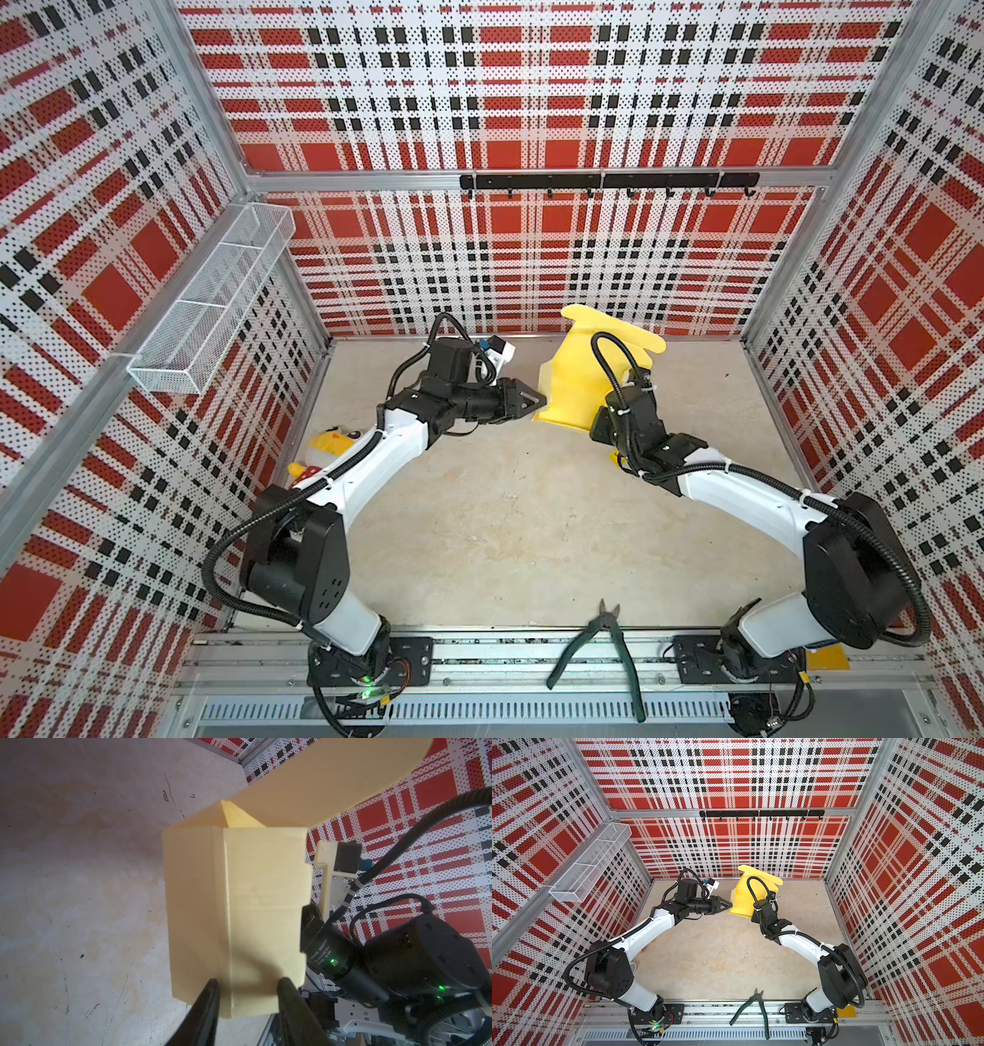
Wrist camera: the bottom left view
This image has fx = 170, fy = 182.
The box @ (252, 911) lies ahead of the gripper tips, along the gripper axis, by 0.4 in.
